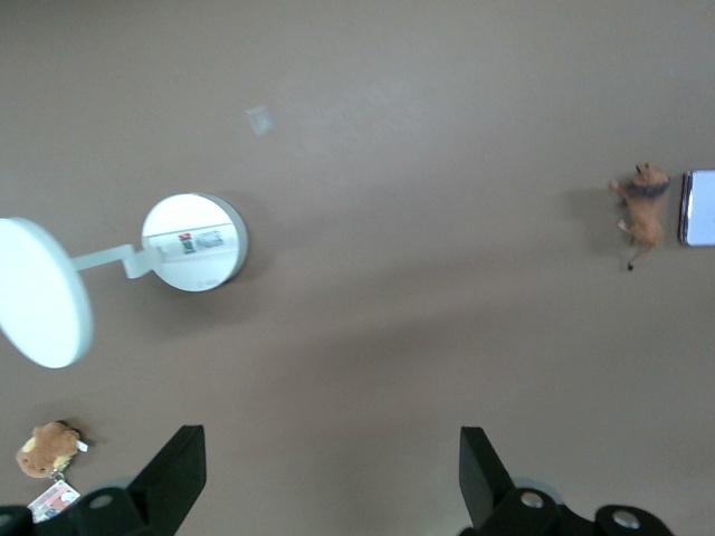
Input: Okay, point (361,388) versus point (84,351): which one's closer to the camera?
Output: point (84,351)
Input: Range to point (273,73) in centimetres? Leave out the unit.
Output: 50.3
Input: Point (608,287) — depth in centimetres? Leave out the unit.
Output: 53.6
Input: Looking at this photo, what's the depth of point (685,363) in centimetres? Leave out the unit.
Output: 55.0
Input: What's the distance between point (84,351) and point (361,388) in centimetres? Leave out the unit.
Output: 34.5
